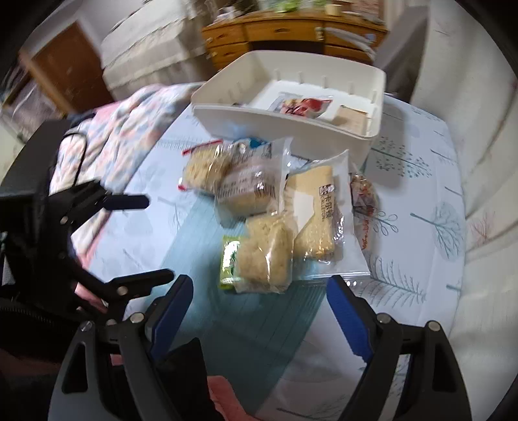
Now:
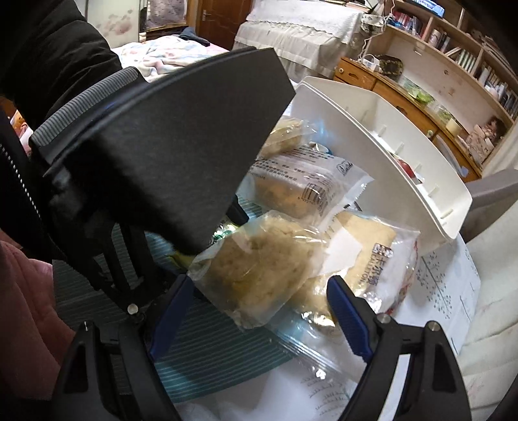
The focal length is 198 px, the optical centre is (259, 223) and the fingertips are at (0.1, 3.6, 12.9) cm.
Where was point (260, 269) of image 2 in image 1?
[265, 258]
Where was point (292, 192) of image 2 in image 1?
[250, 197]
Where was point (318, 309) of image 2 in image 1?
[315, 249]
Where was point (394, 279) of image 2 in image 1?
[348, 196]
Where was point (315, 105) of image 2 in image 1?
[215, 114]
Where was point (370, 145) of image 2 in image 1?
[272, 117]
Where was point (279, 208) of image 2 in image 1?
[251, 209]
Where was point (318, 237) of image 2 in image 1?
[281, 216]
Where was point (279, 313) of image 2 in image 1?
[295, 269]
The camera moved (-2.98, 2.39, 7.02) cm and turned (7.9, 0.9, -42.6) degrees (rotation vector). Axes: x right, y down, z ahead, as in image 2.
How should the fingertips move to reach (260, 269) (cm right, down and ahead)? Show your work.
In image 1: (265, 258)
Lens distortion: small
Without the rotation = (265, 258) rotated by (-7.9, -0.9, 42.6) degrees = (226, 278)
Shift in x = 226 - 260 = -34 px
Pixels from centre = 226 - 259 = -33 px
Depth = (focal length * move right - pixels from centre * move ahead) / shift = (198 * (-2.98) - (-33) * 7.02) / (-34) = (-590.04 - (-231.66)) / (-34) = -358.38 / (-34) = 10.5 cm
Right of the camera = (x - centre x) * depth / focal length = (260 - 259) * 10.5 / 198 = 0.1 cm
Down from the camera = (y - centre y) * depth / focal length = (269 - 223) * 10.5 / 198 = 2.4 cm
Offset = (right, down, depth) - fingertips = (0.1, 2.4, 10.5) - (0.1, 3.6, 12.9) = (0.0, -1.2, -2.4) cm
Would closing now pinch that exact spot? maybe
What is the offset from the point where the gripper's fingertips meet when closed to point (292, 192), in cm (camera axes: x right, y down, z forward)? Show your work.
In image 1: (250, 197)
Lens distortion: small
Without the rotation = (250, 197) rotated by (-7.9, -0.9, 42.6) degrees = (257, 222)
Shift in x = 257 - 292 = -35 px
Pixels from centre = 257 - 259 = -2 px
Depth = (focal length * move right - pixels from centre * move ahead) / shift = (198 * (-2.98) - (-2) * 7.02) / (-35) = (-590.04 - (-14.04)) / (-35) = -576 / (-35) = 16.5 cm
Right of the camera = (x - centre x) * depth / focal length = (292 - 259) * 16.5 / 198 = 2.8 cm
Down from the camera = (y - centre y) * depth / focal length = (192 - 223) * 16.5 / 198 = -2.6 cm
Offset = (right, down, depth) - fingertips = (2.8, -2.6, 16.5) - (0.1, 3.6, 12.9) = (2.7, -6.2, 3.6) cm
Would closing now pinch that exact spot? no
